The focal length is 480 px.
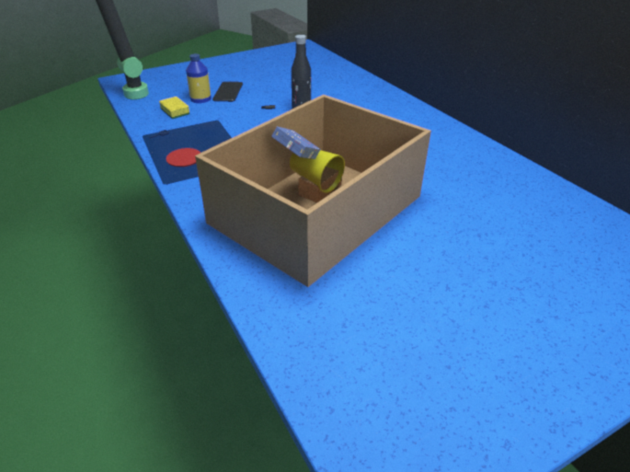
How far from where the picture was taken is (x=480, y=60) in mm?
1314

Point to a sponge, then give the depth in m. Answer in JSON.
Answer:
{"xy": [174, 108], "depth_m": 1.461}

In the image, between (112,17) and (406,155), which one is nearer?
(406,155)

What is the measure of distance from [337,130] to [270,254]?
0.422m

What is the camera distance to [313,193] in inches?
43.66

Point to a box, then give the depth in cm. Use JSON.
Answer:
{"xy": [295, 143], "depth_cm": 102.0}

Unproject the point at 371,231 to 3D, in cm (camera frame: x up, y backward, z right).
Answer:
(1.1, -102.1, 11.7)

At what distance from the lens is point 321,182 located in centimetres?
109.8

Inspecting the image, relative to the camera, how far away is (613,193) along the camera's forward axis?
3.652 ft

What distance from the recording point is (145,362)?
175.8 centimetres

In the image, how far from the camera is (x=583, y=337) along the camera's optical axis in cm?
83.0

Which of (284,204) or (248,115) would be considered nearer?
(284,204)

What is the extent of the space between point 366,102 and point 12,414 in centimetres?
156.3

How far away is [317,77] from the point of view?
172.9 centimetres

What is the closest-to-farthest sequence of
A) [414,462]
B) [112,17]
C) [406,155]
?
1. [414,462]
2. [406,155]
3. [112,17]

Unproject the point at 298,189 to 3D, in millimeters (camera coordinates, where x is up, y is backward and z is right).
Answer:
(112, -1161, -40)

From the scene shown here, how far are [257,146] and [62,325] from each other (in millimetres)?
1320

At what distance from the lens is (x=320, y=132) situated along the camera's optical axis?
1233 millimetres

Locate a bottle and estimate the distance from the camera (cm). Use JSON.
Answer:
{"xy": [198, 80], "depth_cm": 150.9}

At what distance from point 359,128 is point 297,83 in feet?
1.183
